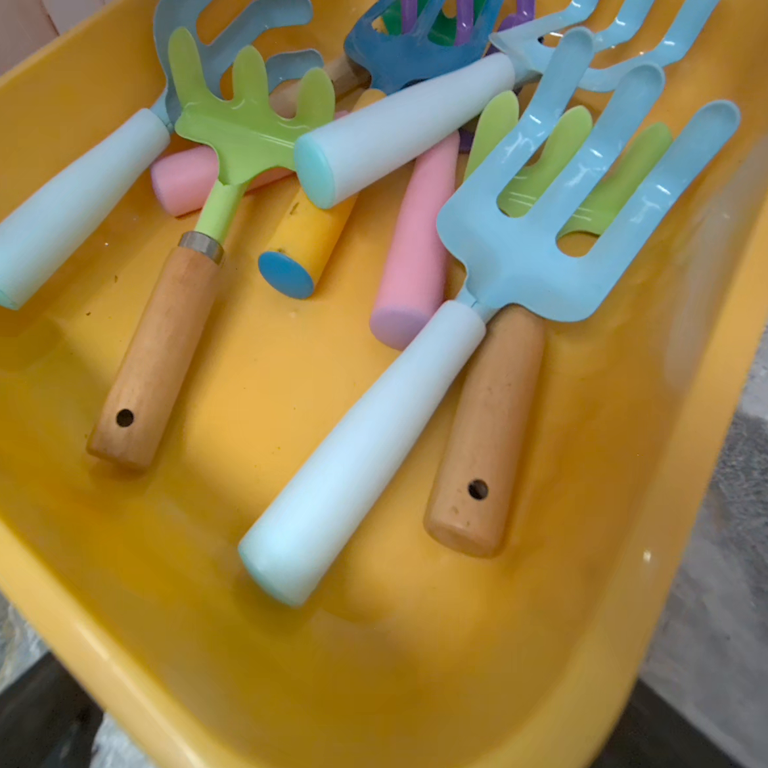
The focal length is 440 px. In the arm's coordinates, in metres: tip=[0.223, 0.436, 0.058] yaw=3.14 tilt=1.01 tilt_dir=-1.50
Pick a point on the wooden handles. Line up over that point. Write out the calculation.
Wooden handles: at (161, 356)
Where the gripper would land: (344, 647)
Gap right in the picture ≈ -0.059 m
Gap up in the picture ≈ 0.080 m
Picture right, in the arm's axes = (cos(yaw), sin(yaw)) = (cos(3.14), sin(3.14)) = (-1.000, 0.002)
Picture up, in the arm's axes = (-sin(yaw), cos(yaw)) = (-0.002, -1.000)
Move = gap right * picture right + gap up * picture up = -0.059 * (-1.000, 0.002) + 0.080 * (-0.002, -1.000) = (0.059, -0.080) m
Target = tip + move = (0.223, 0.436) + (0.059, -0.080) = (0.282, 0.356) m
Length of the move = sqrt(0.059^2 + (-0.080)^2) = 0.099 m
Lined up before the move (within 0.02 m)? 0.099 >= 0.02, so no
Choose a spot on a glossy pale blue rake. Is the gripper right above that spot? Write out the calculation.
Glossy pale blue rake: at (523, 261)
Where the gripper would land: (344, 647)
Gap right in the picture ≈ 0.062 m
Gap up in the picture ≈ 0.101 m
Picture right, in the arm's axes = (cos(yaw), sin(yaw)) = (cos(3.14), sin(3.14)) = (-1.000, 0.002)
Picture up, in the arm's axes = (-sin(yaw), cos(yaw)) = (-0.002, -1.000)
Move = gap right * picture right + gap up * picture up = 0.062 * (-1.000, 0.002) + 0.101 * (-0.002, -1.000) = (-0.062, -0.101) m
Target = tip + move = (0.223, 0.436) + (-0.062, -0.101) = (0.161, 0.335) m
Length of the move = sqrt((-0.062)^2 + (-0.101)^2) = 0.119 m
Lined up (within 0.02 m)? 0.119 >= 0.02, so no
